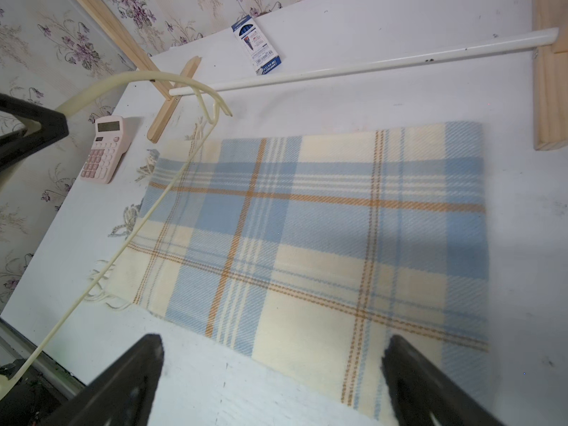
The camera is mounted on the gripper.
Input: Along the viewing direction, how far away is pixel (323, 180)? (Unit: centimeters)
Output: 28.2
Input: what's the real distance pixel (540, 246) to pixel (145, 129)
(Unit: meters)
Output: 0.648
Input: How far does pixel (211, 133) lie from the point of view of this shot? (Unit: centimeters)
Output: 42.6
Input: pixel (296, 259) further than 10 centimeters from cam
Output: Yes.
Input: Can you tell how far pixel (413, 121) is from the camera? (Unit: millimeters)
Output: 291
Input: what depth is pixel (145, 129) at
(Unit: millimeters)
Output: 527
